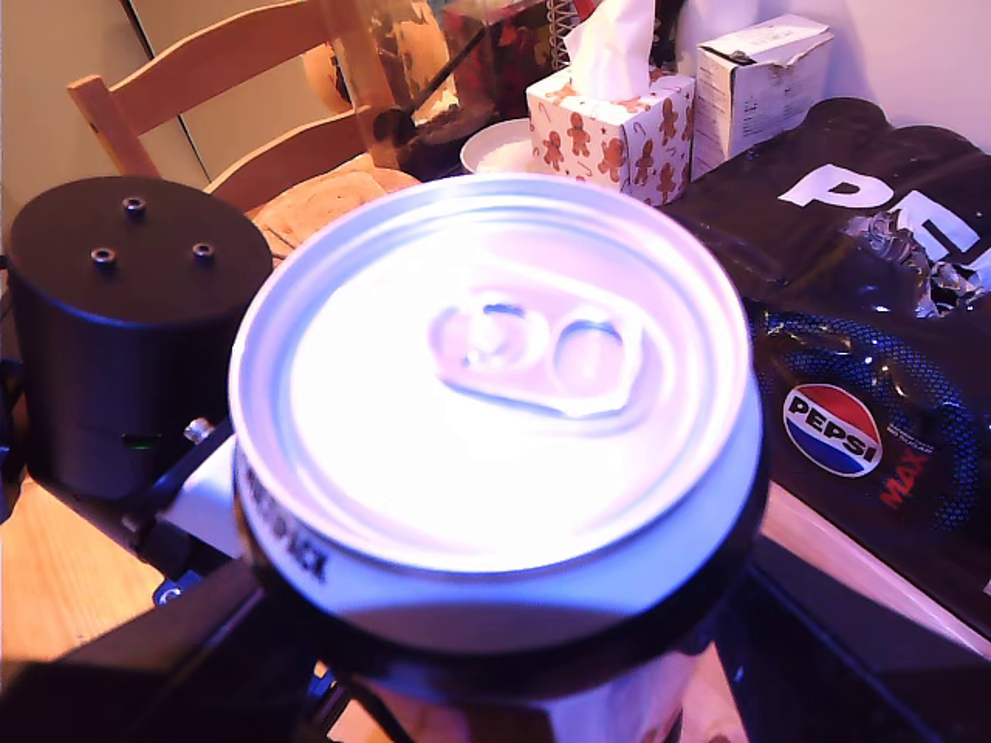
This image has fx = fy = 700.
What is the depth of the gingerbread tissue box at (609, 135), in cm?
63.0
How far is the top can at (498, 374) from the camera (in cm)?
8.2
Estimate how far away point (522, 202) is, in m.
0.104
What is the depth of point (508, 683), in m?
0.071
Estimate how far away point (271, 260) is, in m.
0.193
